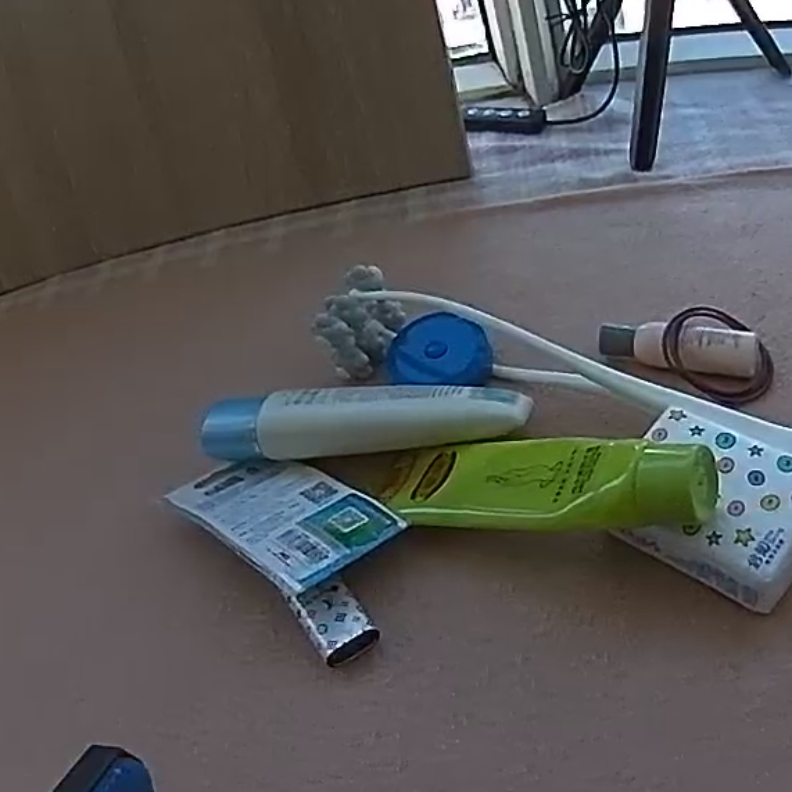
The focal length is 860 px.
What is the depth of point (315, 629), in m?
0.313
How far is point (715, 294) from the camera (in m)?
0.415
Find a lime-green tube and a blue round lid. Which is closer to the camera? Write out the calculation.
Lime-green tube: pixel (543, 487), depth ≈ 31.3 cm
Blue round lid: pixel (441, 350), depth ≈ 39.6 cm
Depths: 31.3 < 39.6
Answer: lime-green tube
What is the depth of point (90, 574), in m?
0.368
